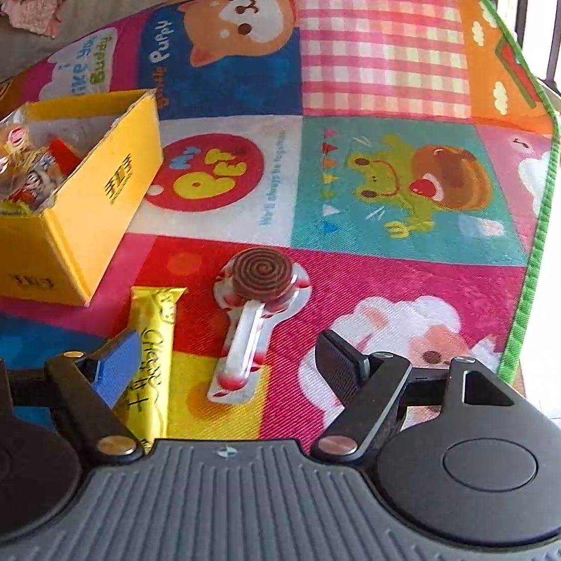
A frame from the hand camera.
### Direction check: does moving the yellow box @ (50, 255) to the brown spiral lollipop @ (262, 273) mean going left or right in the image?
Right.

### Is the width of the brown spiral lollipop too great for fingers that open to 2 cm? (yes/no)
Yes.

